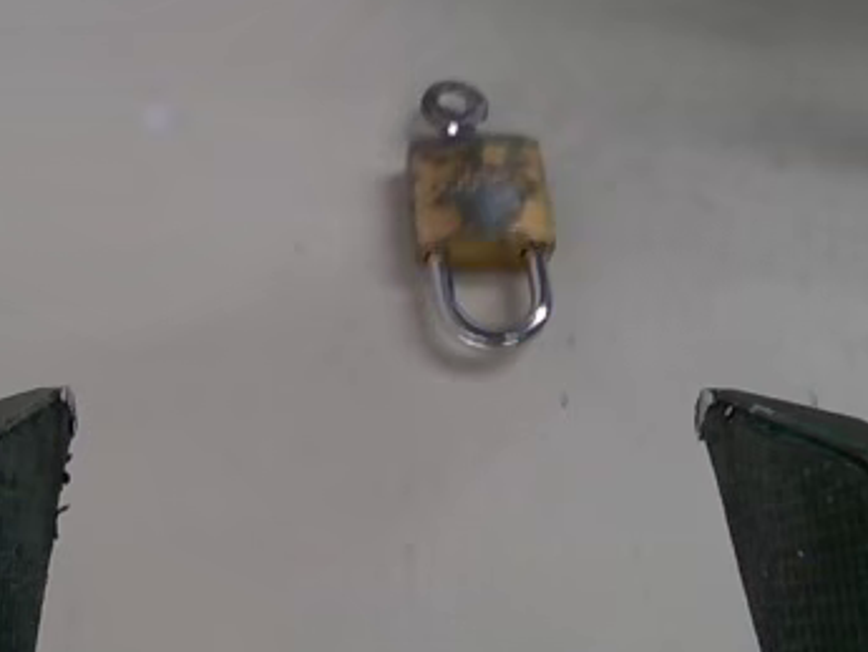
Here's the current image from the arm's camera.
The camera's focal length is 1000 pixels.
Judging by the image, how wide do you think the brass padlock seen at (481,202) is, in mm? Just about 23 mm.
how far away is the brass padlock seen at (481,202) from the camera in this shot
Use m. It's roughly 0.169 m from the lens.
